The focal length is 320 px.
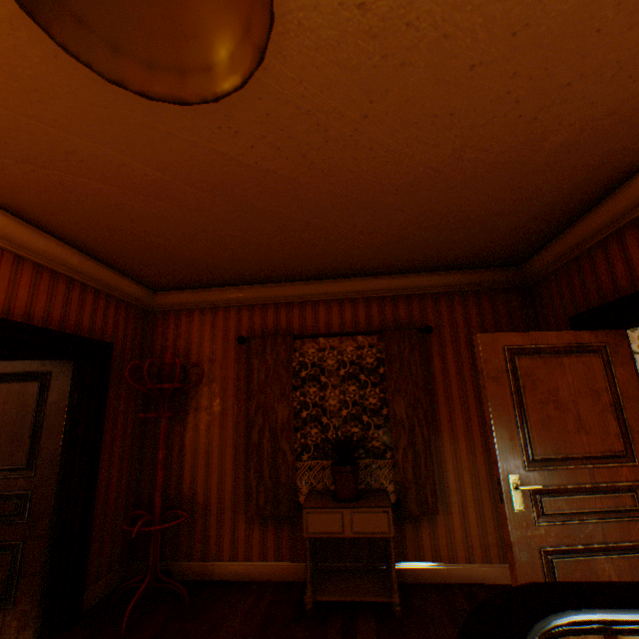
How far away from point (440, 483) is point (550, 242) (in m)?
2.67

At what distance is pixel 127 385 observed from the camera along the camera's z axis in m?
3.63

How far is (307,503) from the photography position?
289 cm

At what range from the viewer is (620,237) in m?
2.46

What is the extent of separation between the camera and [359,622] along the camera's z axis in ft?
8.57

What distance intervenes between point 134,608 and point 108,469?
125 centimetres

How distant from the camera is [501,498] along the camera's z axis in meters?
2.33

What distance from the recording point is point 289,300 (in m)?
3.95

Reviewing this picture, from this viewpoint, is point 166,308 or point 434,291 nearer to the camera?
point 434,291

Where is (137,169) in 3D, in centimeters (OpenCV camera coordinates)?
(-113, -93, 198)

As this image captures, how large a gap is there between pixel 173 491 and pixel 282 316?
2.33 meters

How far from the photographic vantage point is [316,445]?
41.7m

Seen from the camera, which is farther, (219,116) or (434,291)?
(434,291)

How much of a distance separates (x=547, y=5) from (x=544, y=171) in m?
1.14

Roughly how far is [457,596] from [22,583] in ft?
12.2

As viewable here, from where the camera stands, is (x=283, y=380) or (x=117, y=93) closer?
(x=117, y=93)

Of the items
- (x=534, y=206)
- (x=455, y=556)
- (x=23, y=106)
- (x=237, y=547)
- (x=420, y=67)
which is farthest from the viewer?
(x=237, y=547)

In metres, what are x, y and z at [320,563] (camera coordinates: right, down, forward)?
(0.02, 2.50, 3.28)

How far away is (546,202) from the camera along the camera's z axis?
2.49m

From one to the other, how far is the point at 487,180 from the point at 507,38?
0.98 metres

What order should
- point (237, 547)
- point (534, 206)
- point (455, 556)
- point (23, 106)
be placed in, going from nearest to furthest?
point (23, 106) < point (534, 206) < point (455, 556) < point (237, 547)

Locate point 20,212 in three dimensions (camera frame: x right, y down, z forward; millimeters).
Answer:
(-2206, -792, 2357)

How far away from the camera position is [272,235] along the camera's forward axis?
282 centimetres
